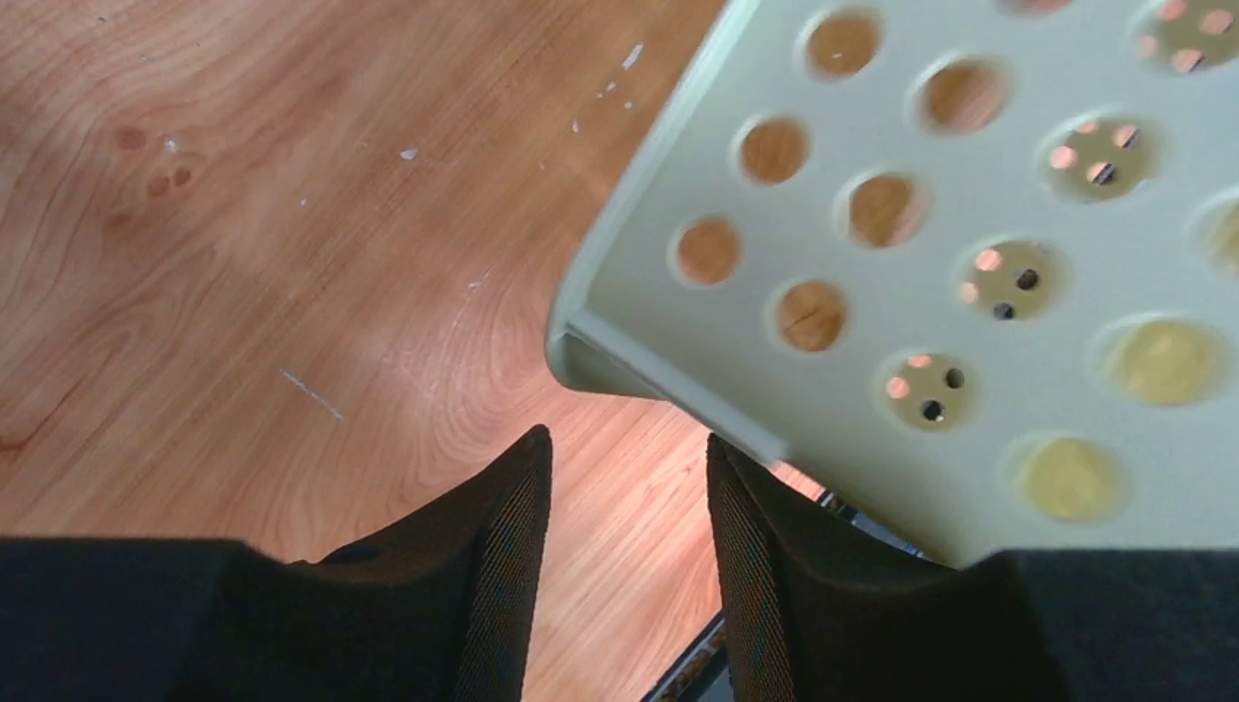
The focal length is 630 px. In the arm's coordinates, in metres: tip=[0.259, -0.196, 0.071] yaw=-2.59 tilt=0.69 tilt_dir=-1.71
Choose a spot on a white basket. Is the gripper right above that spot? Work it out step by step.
White basket: pixel (1068, 449)
Where the gripper would land: (537, 350)
Error right in the image ≈ 0.041 m
Error up in the image ≈ 0.023 m (as if seen from straight overhead; perspective puts the point's pixel below the landing spot)
Image right, in the arm's axes = (cos(yaw), sin(yaw)) = (cos(-2.59), sin(-2.59)) = (-0.852, -0.524)
Image up, in the arm's axes = (-sin(yaw), cos(yaw)) = (0.524, -0.852)
Move = error right × image right + error up × image up = 0.041 × (-0.852, -0.524) + 0.023 × (0.524, -0.852) = (-0.023, -0.041) m
Target = tip + move = (0.259, -0.196) + (-0.023, -0.041) = (0.236, -0.237) m
Length of the move = √((-0.023)² + (-0.041)²) = 0.047 m
Lined up (within 0.02 m)? 0.047 ≥ 0.02, so no
